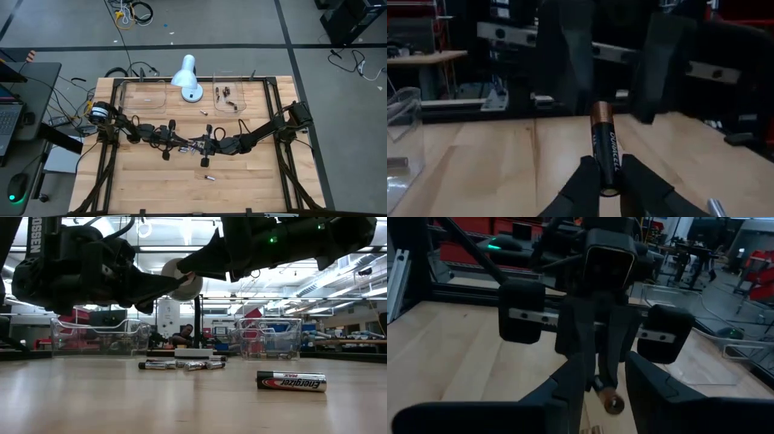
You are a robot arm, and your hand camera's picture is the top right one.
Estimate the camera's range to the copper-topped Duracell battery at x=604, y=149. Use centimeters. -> Its depth is about 10.5 centimeters.
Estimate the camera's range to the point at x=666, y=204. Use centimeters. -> Its depth is about 6.6 centimeters.
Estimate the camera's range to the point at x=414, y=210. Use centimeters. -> Its depth is about 28.8 centimeters.
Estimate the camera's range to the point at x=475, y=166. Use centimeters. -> Its depth is about 38.1 centimeters.
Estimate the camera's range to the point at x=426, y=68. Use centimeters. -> Its depth is about 251.1 centimeters.
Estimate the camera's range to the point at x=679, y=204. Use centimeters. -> Its depth is about 6.6 centimeters.
